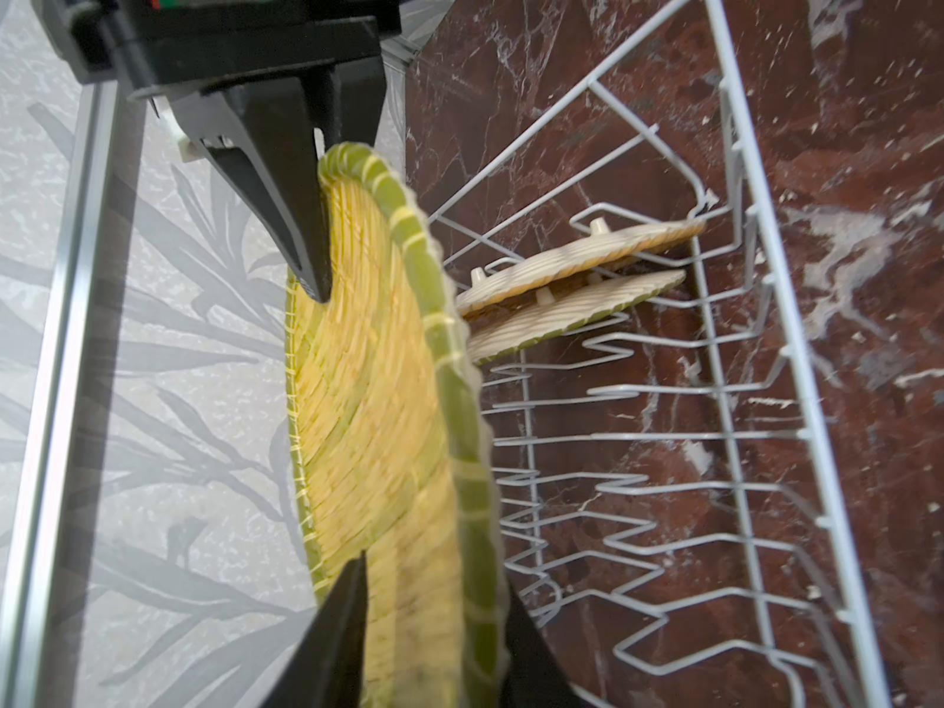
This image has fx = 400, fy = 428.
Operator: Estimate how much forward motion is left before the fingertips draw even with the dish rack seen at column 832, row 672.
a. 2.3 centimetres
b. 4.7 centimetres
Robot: b
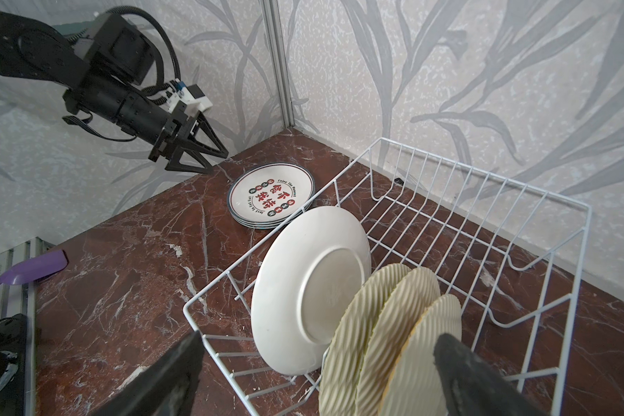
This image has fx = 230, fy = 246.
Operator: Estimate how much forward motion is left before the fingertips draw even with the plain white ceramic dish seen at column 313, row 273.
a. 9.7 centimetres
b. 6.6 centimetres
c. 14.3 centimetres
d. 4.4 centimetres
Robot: c
